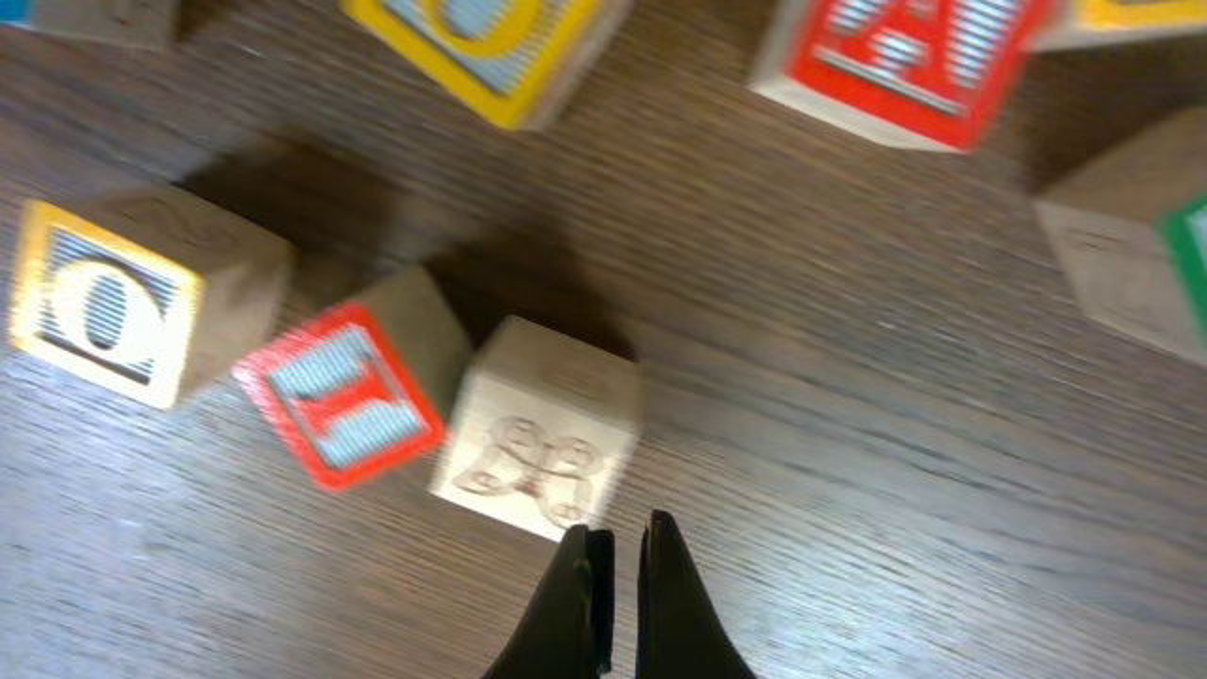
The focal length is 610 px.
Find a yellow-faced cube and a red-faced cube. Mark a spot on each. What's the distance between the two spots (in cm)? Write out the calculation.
Yellow-faced cube: pixel (153, 276), depth ≈ 10.4 cm
Red-faced cube: pixel (353, 380), depth ≈ 10.8 cm
Offset in the image plane ≈ 3.8 cm
Depth offset = 10.8 − 10.4 = 0.4 cm
Total distance = √(offset in the image plane² + depth offset²) = √(3.8² + 0.4²) = 3.8 cm
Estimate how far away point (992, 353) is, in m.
0.130
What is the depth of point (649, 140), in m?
0.120
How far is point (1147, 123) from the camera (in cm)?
11.3
